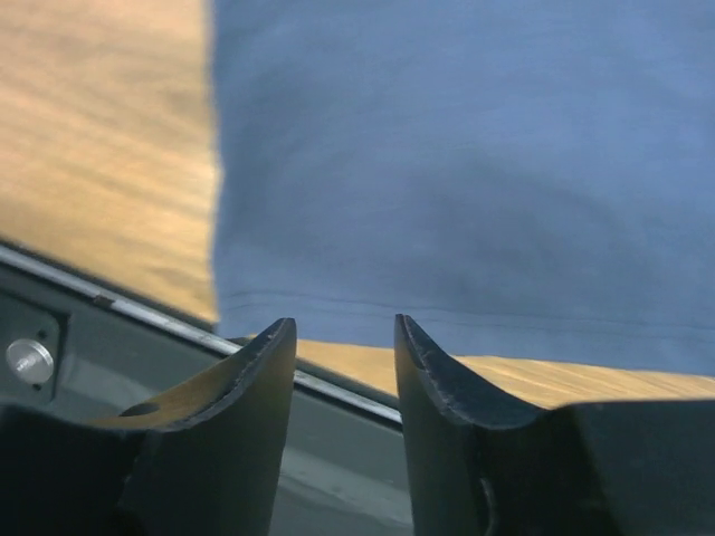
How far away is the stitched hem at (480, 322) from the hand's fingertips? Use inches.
4.1 inches
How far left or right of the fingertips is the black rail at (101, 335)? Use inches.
left 6.0 inches
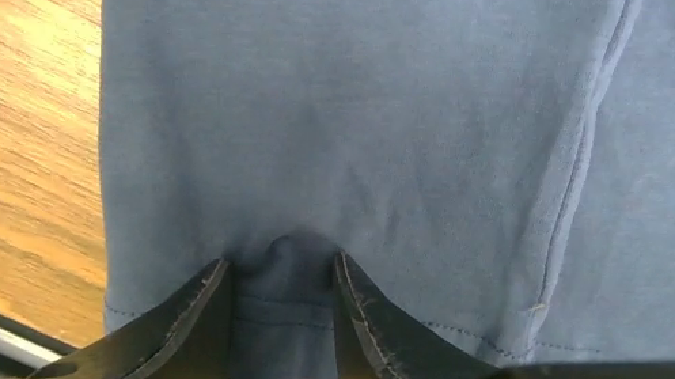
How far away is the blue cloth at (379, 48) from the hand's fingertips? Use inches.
2.5 inches
